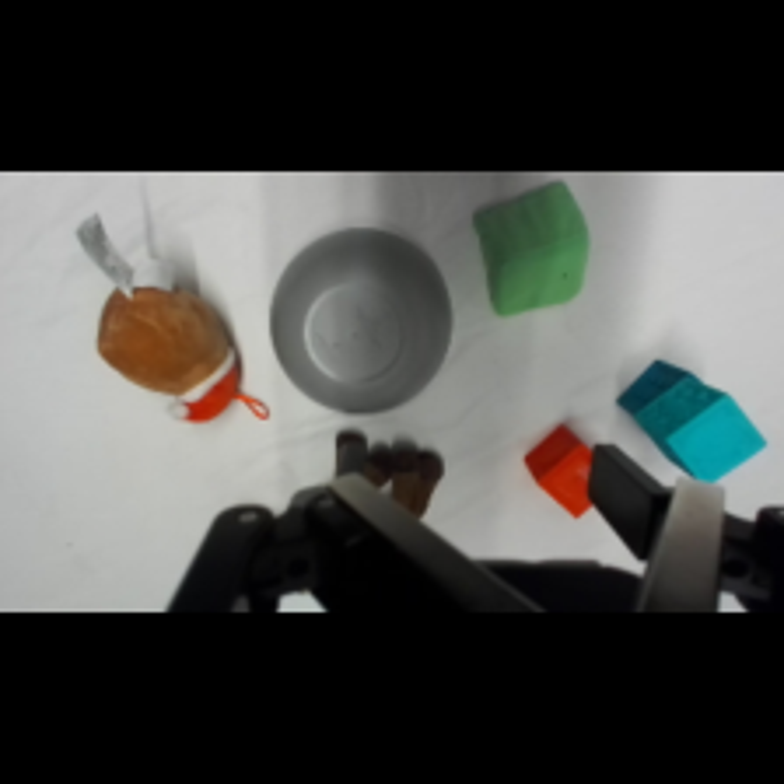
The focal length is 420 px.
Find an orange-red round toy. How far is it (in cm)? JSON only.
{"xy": [162, 337], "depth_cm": 34.2}
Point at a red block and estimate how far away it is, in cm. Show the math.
Location: (565, 470)
Edges: (548, 491), (590, 448)
Span in the image = √((590 − 548)² + (491 − 448)²) = 60 px
Actual span ≈ 5.6 cm
Depth = focal length × actual span ÷ span in the image = 420 × 5.6 ÷ 60 = 39.2 cm
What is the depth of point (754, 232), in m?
0.391
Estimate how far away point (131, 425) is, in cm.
44.9
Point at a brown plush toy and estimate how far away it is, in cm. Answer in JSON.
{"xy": [390, 470], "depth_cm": 43.7}
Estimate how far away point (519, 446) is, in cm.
45.1
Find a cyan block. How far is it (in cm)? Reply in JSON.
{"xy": [691, 418], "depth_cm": 35.6}
